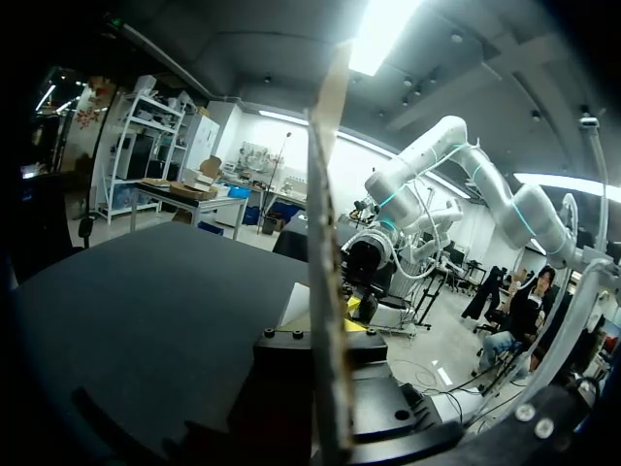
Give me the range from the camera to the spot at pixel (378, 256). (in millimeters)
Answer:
About 417 millimeters from the camera.
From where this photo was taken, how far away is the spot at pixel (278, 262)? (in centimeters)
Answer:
About 66.3 centimeters.
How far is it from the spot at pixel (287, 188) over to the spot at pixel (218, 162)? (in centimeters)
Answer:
I'd say 325.1 centimeters.
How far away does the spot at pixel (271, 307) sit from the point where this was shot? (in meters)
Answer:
It's roughly 0.412 meters from the lens.
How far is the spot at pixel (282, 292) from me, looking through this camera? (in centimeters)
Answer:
48.8 centimeters or so.
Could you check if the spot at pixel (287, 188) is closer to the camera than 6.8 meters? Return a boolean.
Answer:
true
